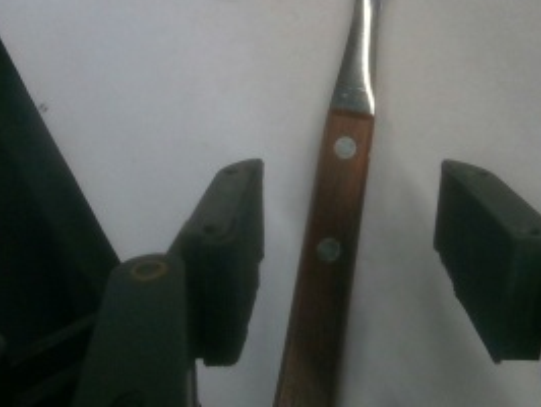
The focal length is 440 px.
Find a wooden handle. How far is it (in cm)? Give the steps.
Position in the image: (324, 277)
Edges: (301, 257), (353, 265)
Size in pixels = √((353 - 301)² + (265 - 257)²) = 53 px
Actual size ≈ 1.1 cm
Distance from the camera = focal length · actual size / size in pixels = 440 · 1.1 / 53 = 9.1 cm
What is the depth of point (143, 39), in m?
0.14
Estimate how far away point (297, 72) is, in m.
0.13
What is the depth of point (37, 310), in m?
0.13
